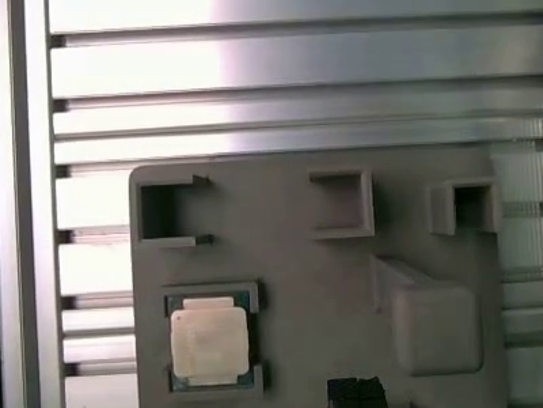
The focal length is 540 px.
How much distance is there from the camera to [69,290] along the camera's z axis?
1.112ft

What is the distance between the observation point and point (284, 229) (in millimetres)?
323

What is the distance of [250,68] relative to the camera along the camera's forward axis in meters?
0.331

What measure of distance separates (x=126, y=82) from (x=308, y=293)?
16.9 centimetres

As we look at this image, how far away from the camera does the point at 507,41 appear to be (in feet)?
1.046

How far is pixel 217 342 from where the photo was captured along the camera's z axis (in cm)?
30.9

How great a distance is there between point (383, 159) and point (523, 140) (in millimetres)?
88

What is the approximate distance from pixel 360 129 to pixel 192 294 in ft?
0.456

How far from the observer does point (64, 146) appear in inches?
13.39

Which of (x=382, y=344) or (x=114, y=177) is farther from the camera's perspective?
(x=114, y=177)

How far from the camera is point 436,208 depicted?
30.1 cm

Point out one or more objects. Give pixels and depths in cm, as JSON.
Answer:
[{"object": "cpu", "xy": [211, 343], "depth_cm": 30.9}]

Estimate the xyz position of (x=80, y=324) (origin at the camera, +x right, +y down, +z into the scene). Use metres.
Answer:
(-0.114, 0.072, 0.339)

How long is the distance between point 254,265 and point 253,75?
11.5cm

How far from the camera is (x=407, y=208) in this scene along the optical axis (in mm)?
317

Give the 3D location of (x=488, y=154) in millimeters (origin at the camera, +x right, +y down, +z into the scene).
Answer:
(131, -30, 316)
